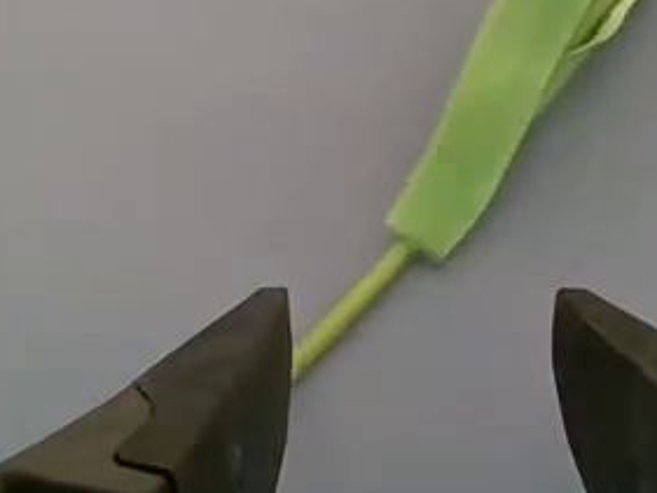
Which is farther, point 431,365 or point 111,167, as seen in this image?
point 111,167

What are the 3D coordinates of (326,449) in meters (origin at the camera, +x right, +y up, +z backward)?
(0.000, -0.036, -0.138)

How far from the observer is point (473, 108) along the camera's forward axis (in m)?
0.151

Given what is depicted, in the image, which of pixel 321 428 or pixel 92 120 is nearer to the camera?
pixel 321 428

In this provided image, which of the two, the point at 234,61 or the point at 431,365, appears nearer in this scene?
the point at 431,365

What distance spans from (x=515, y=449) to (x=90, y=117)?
4.45 inches

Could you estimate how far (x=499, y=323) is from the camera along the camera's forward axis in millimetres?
143

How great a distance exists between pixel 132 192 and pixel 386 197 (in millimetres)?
54

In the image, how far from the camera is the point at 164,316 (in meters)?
0.150

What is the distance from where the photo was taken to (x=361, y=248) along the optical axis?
0.498ft

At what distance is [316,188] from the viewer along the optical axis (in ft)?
0.517

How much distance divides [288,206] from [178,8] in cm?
6.0

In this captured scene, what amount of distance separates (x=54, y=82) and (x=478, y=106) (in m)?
0.096

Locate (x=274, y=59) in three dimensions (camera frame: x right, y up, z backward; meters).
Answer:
(-0.012, 0.043, -0.170)

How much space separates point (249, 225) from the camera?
156mm

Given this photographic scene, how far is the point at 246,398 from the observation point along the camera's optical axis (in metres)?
0.079

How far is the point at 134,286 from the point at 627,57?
0.382 ft

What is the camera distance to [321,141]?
16.2 centimetres

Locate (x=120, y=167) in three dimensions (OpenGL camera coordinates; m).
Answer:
(-0.045, 0.017, -0.164)

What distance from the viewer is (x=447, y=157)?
0.153 m

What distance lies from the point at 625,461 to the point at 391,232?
0.078 metres
